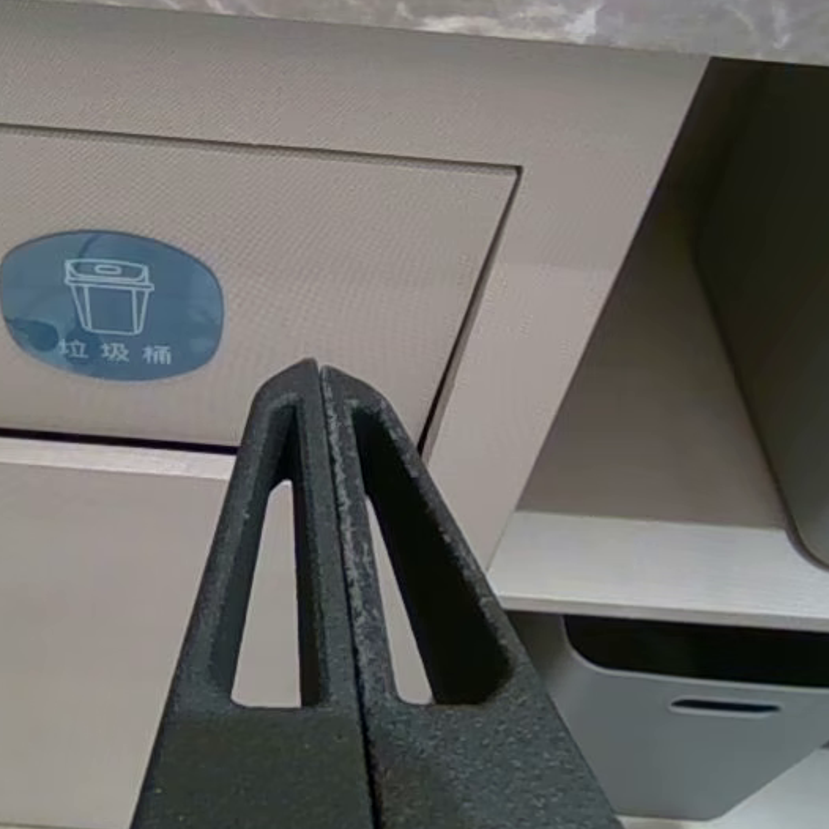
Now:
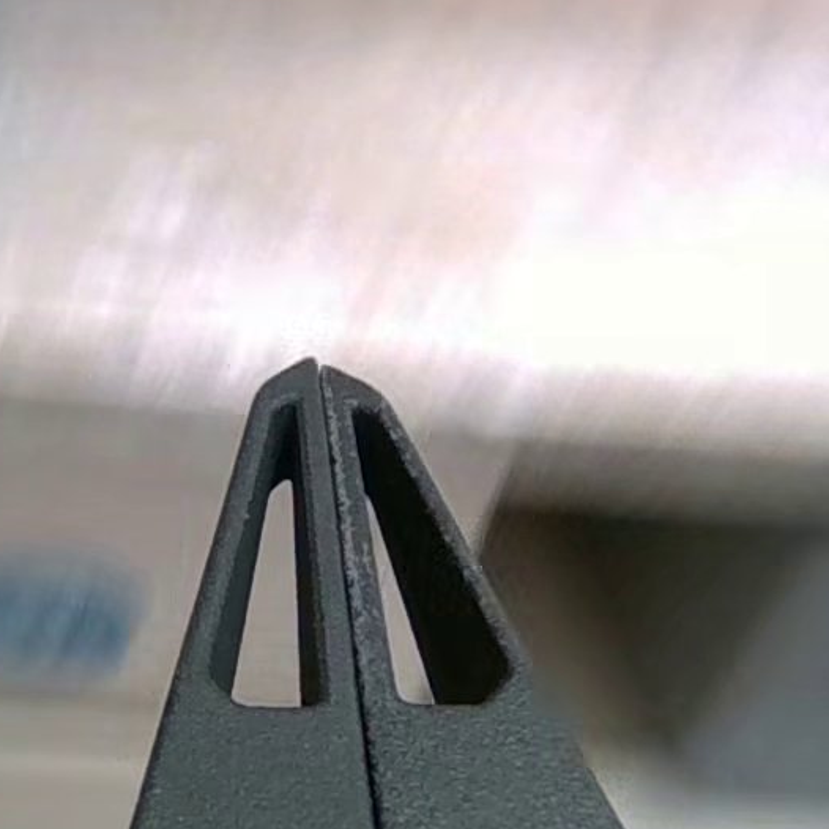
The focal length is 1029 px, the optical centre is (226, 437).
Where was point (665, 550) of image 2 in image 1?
[817, 293]
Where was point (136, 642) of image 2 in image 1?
[210, 364]
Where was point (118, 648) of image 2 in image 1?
[190, 372]
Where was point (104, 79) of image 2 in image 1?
out of view
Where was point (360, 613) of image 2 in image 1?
on the gripper
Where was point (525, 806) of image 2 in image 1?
on the gripper
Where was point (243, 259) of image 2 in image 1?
out of view
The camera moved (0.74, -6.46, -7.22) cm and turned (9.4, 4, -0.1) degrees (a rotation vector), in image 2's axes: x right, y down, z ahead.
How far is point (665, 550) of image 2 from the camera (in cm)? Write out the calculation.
In image 1: (817, 293)
Lens distortion: small
Without the rotation = (817, 293) rotated by (-9.4, -4, 0.1) degrees = (720, 466)
Disparity in y = 466 - 550 = -84 px
Pixels from centre = 466 - 437 = 29 px
Depth = (focal length * move down - pixels from centre * move ahead) / disparity = (1029 * (-6.46) - 29 * (-7.22)) / (-84) = (-6647.34 - (-209.38)) / (-84) = -6437.96 / (-84) = 76.6 cm
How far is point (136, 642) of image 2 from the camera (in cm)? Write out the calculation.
In image 1: (210, 364)
Lens distortion: small
Without the rotation = (210, 364) rotated by (-9.4, -4, 0.1) degrees = (138, 533)
Disparity in y = 533 - 642 = -109 px
Pixels from centre = 533 - 437 = 96 px
Depth = (focal length * move down - pixels from centre * move ahead) / disparity = (1029 * (-6.46) - 96 * (-7.22)) / (-109) = (-6647.34 - (-693.12)) / (-109) = -5954.22 / (-109) = 54.6 cm
